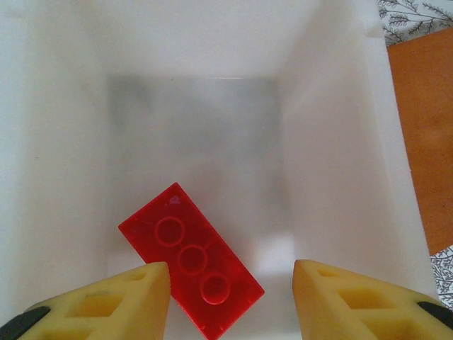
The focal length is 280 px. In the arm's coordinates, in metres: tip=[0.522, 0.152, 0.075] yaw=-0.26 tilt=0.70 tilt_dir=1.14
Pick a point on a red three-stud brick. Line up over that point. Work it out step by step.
Red three-stud brick: at (192, 265)
Going straight down, the gripper lands at: (221, 267)
Offset right in the image ≈ -0.013 m
Offset up in the image ≈ 0.001 m
Image right, in the arm's axes = (cos(yaw), sin(yaw)) = (cos(-0.26), sin(-0.26)) = (0.966, -0.257)
Image up, in the arm's axes = (-sin(yaw), cos(yaw)) = (0.257, 0.966)
Move = offset right × image right + offset up × image up = -0.013 × (0.966, -0.257) + 0.001 × (0.257, 0.966) = (-0.012, 0.004) m
Target = tip + move = (0.522, 0.152) + (-0.012, 0.004) = (0.510, 0.156) m
Length of the move = √((-0.012)² + 0.004²) = 0.013 m
Lined up before the move (within 0.02 m)? 0.013 < 0.02, so yes
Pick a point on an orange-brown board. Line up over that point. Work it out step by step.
Orange-brown board: at (421, 142)
Going straight down, the gripper lands at: (221, 267)
Offset right in the image ≈ 0.119 m
Offset up in the image ≈ 0.065 m
Image right, in the arm's axes = (cos(yaw), sin(yaw)) = (cos(-0.26), sin(-0.26)) = (0.966, -0.257)
Image up, in the arm's axes = (-sin(yaw), cos(yaw)) = (0.257, 0.966)
Move = offset right × image right + offset up × image up = 0.119 × (0.966, -0.257) + 0.065 × (0.257, 0.966) = (0.132, 0.032) m
Target = tip + move = (0.522, 0.152) + (0.132, 0.032) = (0.654, 0.184) m
Length of the move = √(0.132² + 0.032²) = 0.136 m
Lined up before the move (within 0.02 m)? 0.136 ≥ 0.02, so no
